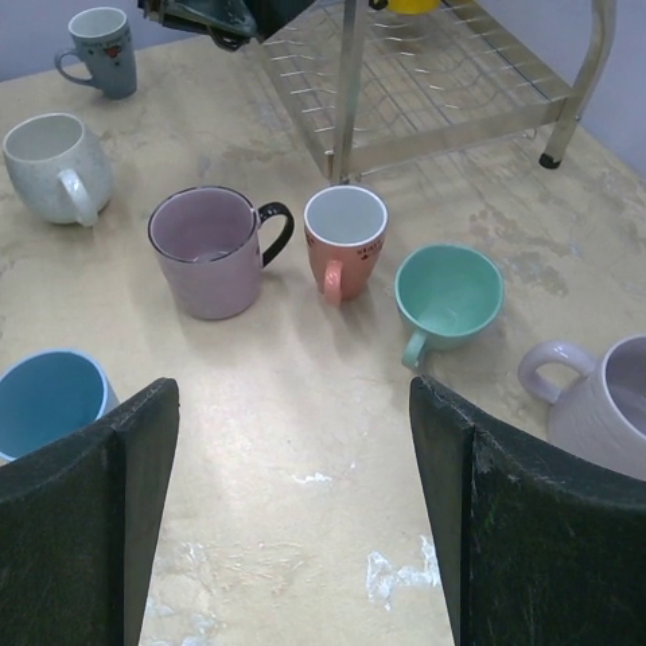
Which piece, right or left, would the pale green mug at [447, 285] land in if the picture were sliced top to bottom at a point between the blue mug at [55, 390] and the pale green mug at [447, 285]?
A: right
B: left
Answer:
A
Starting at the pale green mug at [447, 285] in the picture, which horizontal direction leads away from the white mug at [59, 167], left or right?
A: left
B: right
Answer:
B
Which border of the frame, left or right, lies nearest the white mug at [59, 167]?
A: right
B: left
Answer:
B
